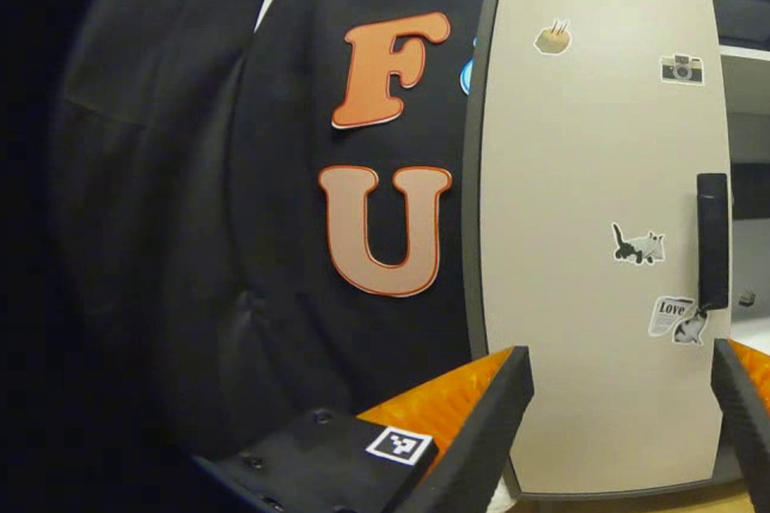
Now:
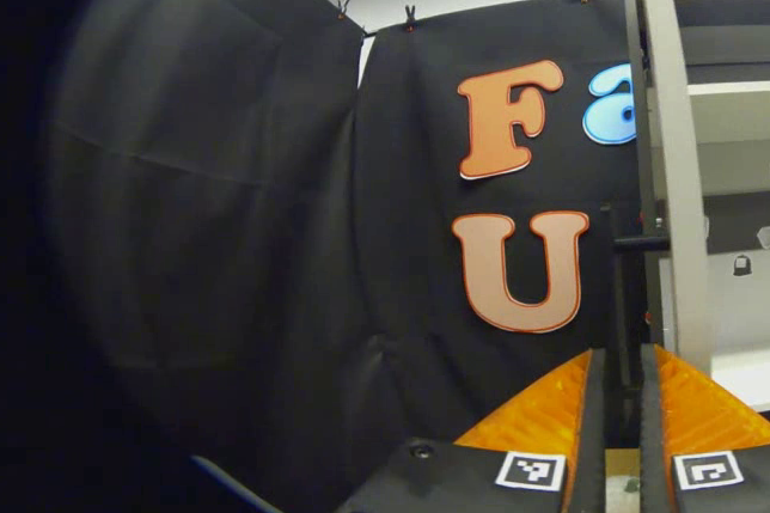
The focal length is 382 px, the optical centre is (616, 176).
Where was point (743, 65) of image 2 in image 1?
hidden
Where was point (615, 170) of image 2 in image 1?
hidden
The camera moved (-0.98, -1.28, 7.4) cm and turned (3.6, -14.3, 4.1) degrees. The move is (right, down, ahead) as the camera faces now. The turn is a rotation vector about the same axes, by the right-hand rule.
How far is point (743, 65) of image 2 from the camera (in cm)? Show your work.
Match in image 1: hidden, so can't triangulate
Depth by eye ≈ 68.6 cm
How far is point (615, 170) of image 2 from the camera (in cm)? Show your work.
Match in image 1: hidden, so can't triangulate
Depth by eye ≈ 82.4 cm
